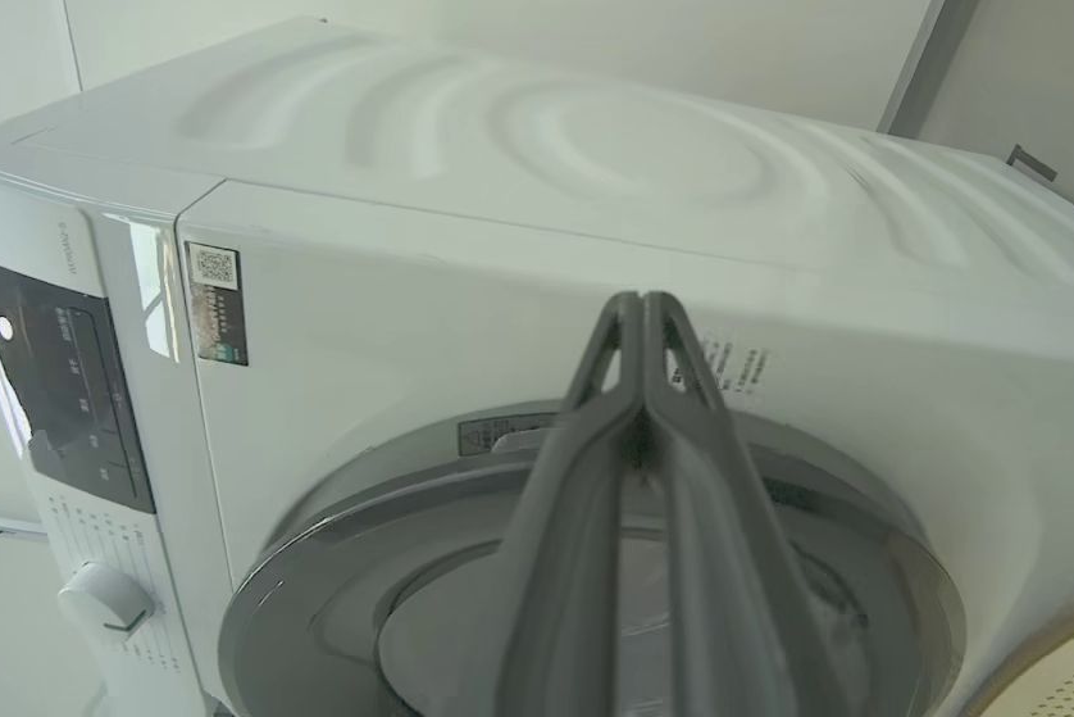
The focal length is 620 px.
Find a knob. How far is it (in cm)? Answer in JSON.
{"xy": [101, 602], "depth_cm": 39.1}
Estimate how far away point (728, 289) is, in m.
0.324
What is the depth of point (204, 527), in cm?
37.8
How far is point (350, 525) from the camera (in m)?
0.319
